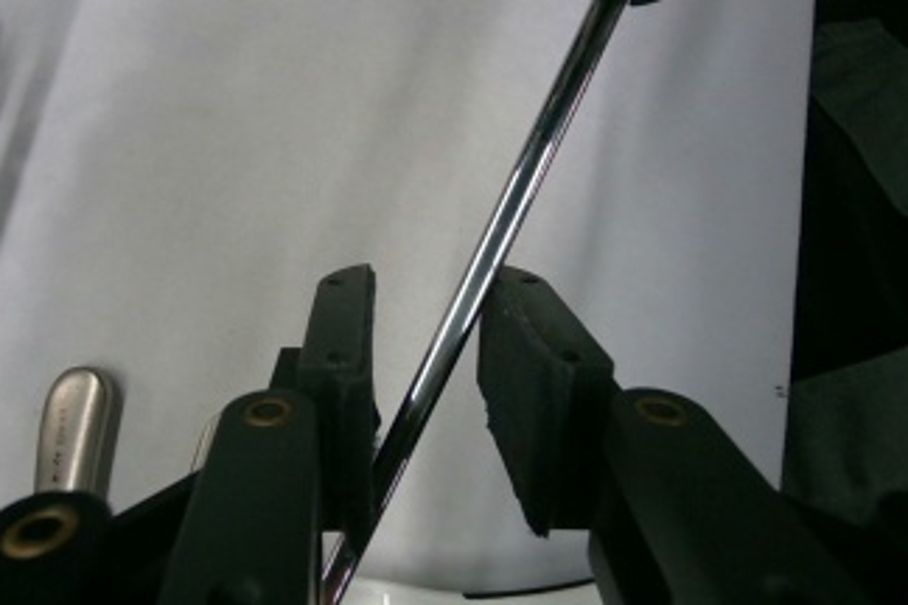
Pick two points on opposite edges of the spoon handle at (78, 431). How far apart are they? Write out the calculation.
Physical size ≈ 1.9 cm
Edges: (39, 426), (115, 436)
Size in pixels = √((115 − 39)² + (436 − 426)²) = 77 px
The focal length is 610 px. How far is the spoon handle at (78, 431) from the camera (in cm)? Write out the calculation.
Distance = focal length × physical size ÷ size in pixels = 610 × 1.9 ÷ 77 = 15.1 cm
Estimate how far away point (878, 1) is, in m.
0.244
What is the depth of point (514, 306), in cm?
8.9
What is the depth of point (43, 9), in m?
0.189
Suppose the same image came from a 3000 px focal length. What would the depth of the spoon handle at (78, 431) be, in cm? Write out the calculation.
Distance = focal length × physical size ÷ size in pixels = 3000 × 1.9 ÷ 77 = 74.0 cm
